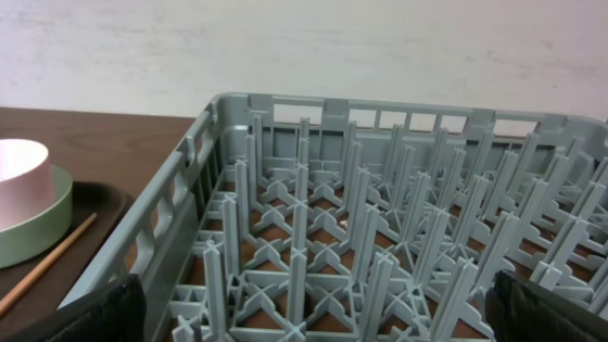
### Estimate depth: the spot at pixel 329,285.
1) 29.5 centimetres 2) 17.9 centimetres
1) 29.5 centimetres

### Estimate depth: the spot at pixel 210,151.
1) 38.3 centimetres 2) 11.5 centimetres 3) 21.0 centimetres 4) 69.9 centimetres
1) 38.3 centimetres

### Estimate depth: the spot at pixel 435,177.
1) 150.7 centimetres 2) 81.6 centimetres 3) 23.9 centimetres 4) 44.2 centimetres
4) 44.2 centimetres

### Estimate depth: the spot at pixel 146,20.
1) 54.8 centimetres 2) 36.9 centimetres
1) 54.8 centimetres

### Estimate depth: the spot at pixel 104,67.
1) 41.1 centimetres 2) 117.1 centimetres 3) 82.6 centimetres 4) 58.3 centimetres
4) 58.3 centimetres

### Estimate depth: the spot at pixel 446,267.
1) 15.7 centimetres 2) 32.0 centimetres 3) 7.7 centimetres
2) 32.0 centimetres

